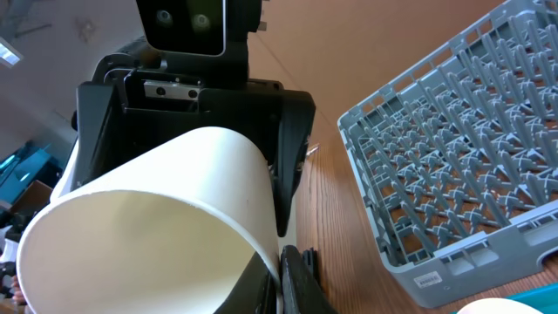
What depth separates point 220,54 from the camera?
0.161 meters

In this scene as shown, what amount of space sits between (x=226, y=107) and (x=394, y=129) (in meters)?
0.643

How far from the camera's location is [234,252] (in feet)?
0.438

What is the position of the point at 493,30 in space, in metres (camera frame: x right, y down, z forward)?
(0.508, -0.291, 0.654)

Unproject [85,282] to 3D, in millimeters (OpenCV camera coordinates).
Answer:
(-68, 45, 100)

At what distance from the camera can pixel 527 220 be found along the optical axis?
32.9 cm

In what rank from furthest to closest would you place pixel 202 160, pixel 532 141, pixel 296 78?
pixel 296 78
pixel 532 141
pixel 202 160

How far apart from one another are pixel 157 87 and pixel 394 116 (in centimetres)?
70.0

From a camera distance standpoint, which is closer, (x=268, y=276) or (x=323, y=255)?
(x=268, y=276)

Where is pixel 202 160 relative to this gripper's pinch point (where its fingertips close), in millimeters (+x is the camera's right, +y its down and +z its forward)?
(-24, -33, -3)

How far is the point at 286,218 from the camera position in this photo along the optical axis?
0.136m

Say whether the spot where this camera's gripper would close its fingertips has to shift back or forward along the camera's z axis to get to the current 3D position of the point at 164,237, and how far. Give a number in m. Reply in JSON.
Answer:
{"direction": "forward", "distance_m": 0.033}

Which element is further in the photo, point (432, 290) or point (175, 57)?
point (432, 290)

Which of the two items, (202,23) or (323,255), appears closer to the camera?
(202,23)

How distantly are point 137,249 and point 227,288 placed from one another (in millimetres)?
42

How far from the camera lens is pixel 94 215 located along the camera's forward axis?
0.100 m

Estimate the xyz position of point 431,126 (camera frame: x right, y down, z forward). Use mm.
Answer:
(355, -68, 645)

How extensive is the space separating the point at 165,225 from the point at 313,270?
540mm

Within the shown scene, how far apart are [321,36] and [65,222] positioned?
786 mm

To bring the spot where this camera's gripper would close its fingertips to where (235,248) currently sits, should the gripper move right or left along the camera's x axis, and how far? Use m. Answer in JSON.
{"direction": "left", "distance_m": 0.019}

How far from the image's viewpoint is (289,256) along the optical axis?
8.1cm

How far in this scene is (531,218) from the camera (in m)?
0.327

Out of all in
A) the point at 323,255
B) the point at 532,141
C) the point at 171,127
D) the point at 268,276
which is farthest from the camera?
the point at 323,255

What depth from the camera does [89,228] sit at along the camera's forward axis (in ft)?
0.326

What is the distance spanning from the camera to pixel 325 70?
2.686 ft

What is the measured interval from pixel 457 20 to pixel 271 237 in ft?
2.939

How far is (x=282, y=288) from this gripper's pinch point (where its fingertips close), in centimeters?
1.8
